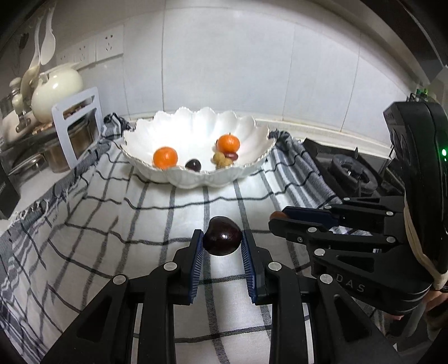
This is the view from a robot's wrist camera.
Which has the larger distance to the camera, the white scalloped bowl or the gas stove burner? Answer in a sentence.
Answer:
For the white scalloped bowl versus the gas stove burner, the deeper object is the white scalloped bowl.
For my depth test, please say which of the checked cloth and the dark plum at pixel (223, 237) is the farther object. Answer in a sentence.
Answer:
Depth comparison of the checked cloth and the dark plum at pixel (223, 237): the farther is the checked cloth.
